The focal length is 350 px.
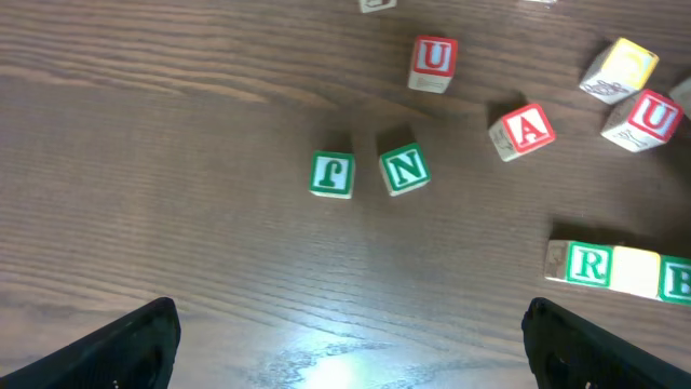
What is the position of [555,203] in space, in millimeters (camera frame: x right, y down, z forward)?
(161, 7, 271)

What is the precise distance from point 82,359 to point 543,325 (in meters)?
0.098

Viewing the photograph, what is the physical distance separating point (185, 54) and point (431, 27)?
21.4cm

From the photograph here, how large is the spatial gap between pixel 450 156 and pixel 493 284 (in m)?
0.105

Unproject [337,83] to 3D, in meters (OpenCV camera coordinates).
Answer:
(-0.009, -0.093, 0.293)

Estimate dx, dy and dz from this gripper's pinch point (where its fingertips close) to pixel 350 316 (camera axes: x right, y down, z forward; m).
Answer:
(0.002, 0.060, 0.177)

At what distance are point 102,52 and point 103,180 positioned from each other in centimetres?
11.7

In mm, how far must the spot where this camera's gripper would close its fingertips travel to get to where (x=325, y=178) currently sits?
166

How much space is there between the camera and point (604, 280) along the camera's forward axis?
235mm

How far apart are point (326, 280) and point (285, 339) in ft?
0.183

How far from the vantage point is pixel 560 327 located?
0.076 m

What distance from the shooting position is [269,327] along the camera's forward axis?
275 millimetres

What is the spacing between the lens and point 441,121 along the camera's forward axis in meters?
0.284

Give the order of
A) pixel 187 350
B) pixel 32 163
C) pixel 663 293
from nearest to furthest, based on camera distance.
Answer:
pixel 663 293 < pixel 187 350 < pixel 32 163

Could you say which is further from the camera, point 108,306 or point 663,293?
point 108,306

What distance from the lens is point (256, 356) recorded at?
10.74 inches

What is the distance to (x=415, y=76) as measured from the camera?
0.873 feet

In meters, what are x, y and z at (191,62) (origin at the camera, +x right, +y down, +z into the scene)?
(-0.137, -0.116, 0.304)

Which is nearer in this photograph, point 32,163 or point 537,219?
point 537,219

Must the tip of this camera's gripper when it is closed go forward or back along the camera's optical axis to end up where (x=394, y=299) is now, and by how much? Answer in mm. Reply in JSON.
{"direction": "forward", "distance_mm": 176}

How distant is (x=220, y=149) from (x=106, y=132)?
0.105 metres

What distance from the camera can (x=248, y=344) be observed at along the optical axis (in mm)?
274

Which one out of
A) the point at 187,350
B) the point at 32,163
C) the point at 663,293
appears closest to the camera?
the point at 663,293

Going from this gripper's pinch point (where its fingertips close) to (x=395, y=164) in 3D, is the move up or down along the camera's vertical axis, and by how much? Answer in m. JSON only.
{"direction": "up", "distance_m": 0.055}

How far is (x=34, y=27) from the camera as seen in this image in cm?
31.8

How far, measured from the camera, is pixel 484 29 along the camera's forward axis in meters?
0.291

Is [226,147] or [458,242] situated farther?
[226,147]
